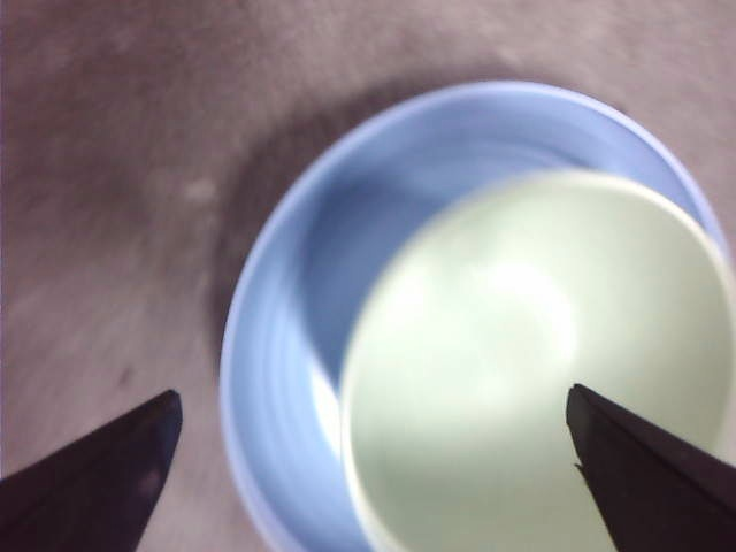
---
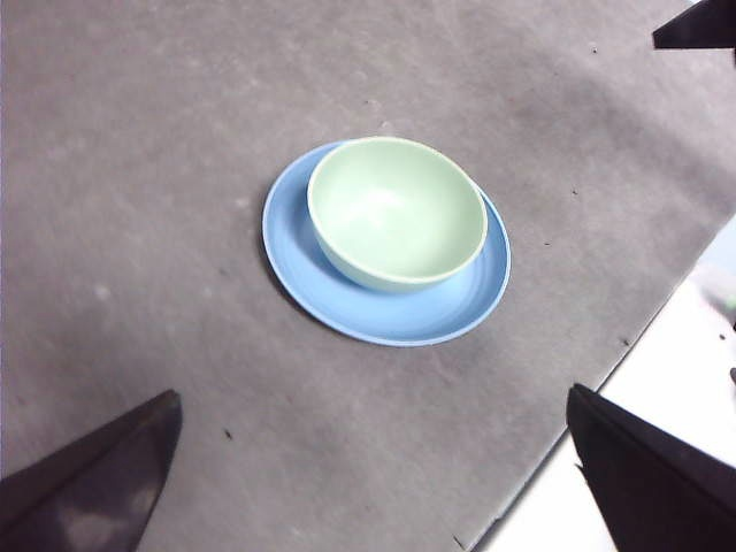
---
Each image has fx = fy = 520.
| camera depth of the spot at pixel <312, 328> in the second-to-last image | 188 mm |
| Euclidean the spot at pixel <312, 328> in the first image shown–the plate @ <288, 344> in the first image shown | 10 mm |
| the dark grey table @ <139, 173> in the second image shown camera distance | 422 mm |
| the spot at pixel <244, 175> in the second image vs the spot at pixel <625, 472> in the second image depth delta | 348 mm |
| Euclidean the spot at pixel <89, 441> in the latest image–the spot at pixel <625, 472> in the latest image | 99 mm |
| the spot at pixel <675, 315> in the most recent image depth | 461 mm |
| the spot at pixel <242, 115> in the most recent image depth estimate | 481 mm |
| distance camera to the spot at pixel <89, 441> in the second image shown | 96 mm |
